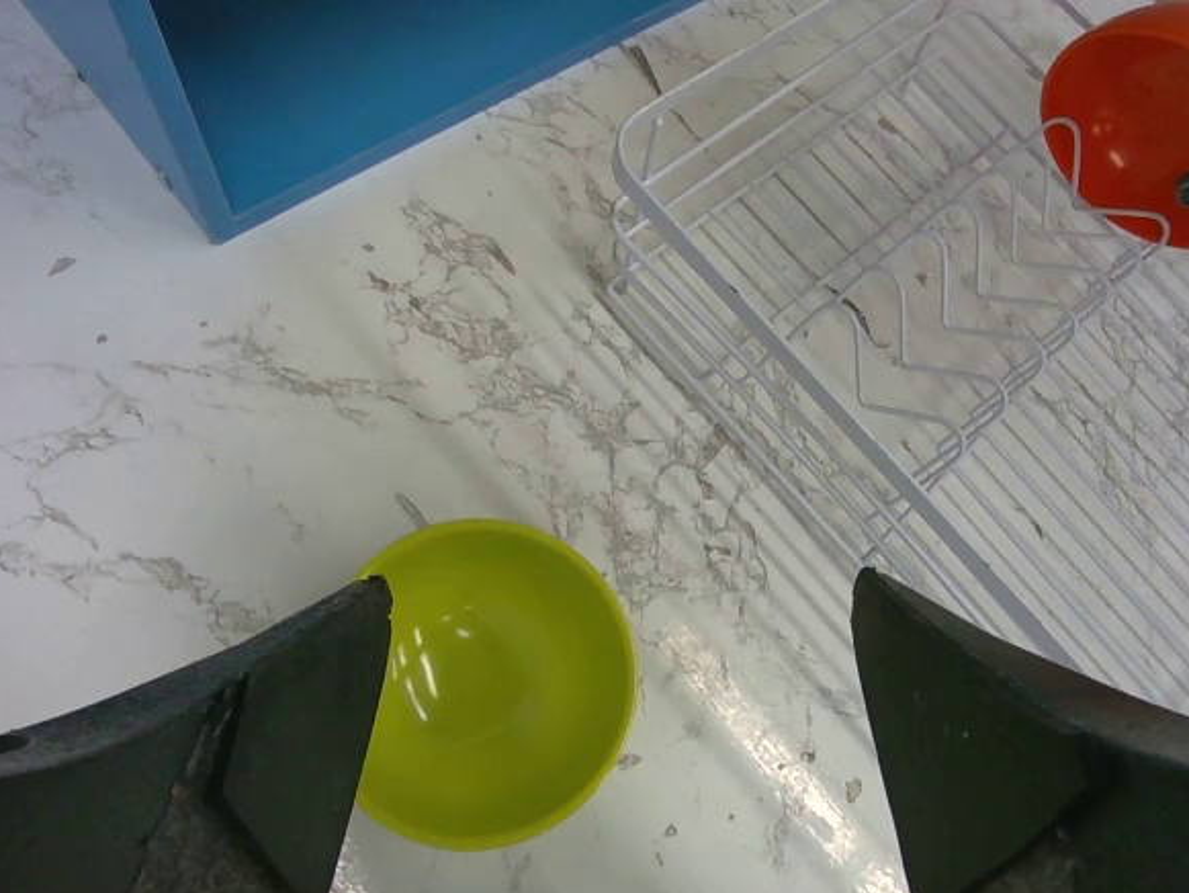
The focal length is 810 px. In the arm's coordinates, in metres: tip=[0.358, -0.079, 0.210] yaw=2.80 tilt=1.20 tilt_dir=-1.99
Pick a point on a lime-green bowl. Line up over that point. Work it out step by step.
Lime-green bowl: at (504, 715)
Where the gripper would land: (537, 682)
Offset right in the image ~ -0.012 m
Offset up in the image ~ -0.013 m
Image right, in the arm's axes = (cos(yaw), sin(yaw)) = (cos(2.80), sin(2.80)) = (-0.942, 0.335)
Image up, in the arm's axes = (-sin(yaw), cos(yaw)) = (-0.335, -0.942)
Move = offset right * image right + offset up * image up = -0.012 * (-0.942, 0.335) + (-0.013) * (-0.335, -0.942) = (0.016, 0.008) m
Goal = tip + move = (0.358, -0.079) + (0.016, 0.008) = (0.374, -0.071) m
Distance to move = sqrt(0.016**2 + 0.008**2) = 0.018 m
Lined up already (within 0.02 m)? 0.018 < 0.02, so yes
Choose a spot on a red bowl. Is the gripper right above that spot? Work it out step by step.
Red bowl: at (1163, 87)
Where the gripper would land: (537, 682)
Offset right in the image ~ 0.244 m
Offset up in the image ~ 0.236 m
Image right, in the arm's axes = (cos(yaw), sin(yaw)) = (cos(2.80), sin(2.80)) = (-0.942, 0.335)
Image up, in the arm's axes = (-sin(yaw), cos(yaw)) = (-0.335, -0.942)
Move = offset right * image right + offset up * image up = 0.244 * (-0.942, 0.335) + 0.236 * (-0.335, -0.942) = (-0.309, -0.141) m
Goal = tip + move = (0.358, -0.079) + (-0.309, -0.141) = (0.049, -0.220) m
Distance to move = sqrt((-0.309)**2 + (-0.141)**2) = 0.340 m
Lined up (within 0.02 m)? 0.340 >= 0.02, so no
